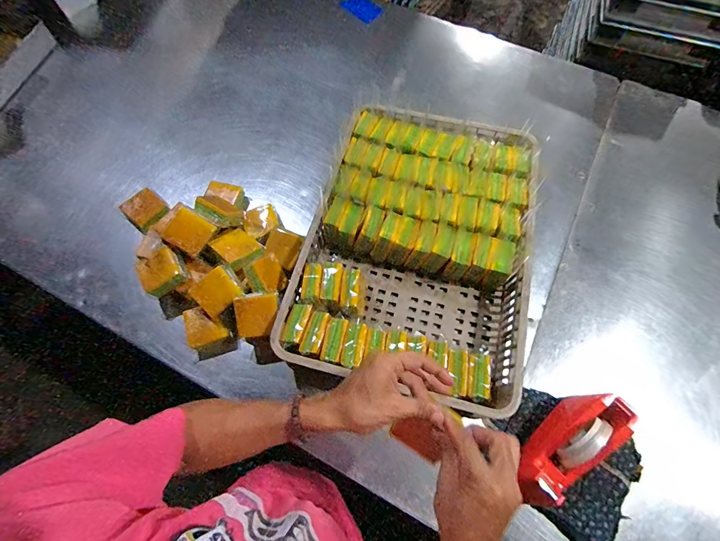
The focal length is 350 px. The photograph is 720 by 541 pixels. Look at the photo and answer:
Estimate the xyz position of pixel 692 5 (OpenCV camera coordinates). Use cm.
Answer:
(95.2, -75.6, 100.5)

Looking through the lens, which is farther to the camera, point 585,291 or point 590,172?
point 590,172

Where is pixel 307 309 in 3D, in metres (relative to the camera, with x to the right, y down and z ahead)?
(-0.091, 0.068, 0.614)

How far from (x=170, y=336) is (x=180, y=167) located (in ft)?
1.357

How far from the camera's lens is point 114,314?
660mm

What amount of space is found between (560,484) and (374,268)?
1.526ft

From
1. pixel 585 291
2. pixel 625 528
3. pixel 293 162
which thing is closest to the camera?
pixel 625 528

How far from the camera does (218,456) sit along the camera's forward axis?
13.80 inches

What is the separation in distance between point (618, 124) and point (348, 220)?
796 mm

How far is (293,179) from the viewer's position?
82.8 cm

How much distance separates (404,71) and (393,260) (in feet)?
2.124

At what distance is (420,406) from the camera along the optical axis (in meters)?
0.373

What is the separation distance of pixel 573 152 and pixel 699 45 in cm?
59.9

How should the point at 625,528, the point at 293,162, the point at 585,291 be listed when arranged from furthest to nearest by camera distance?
the point at 293,162, the point at 585,291, the point at 625,528

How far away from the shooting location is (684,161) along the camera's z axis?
0.893 meters

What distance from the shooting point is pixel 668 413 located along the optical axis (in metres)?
0.625

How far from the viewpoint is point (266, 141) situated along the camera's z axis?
893 millimetres

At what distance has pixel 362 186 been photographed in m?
0.721

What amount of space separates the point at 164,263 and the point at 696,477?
985mm

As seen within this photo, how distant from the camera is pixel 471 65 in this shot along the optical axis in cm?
103.8

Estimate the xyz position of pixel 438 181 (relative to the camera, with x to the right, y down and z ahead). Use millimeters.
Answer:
(163, -183, 726)

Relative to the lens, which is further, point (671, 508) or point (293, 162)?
point (293, 162)

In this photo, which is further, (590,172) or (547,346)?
(590,172)
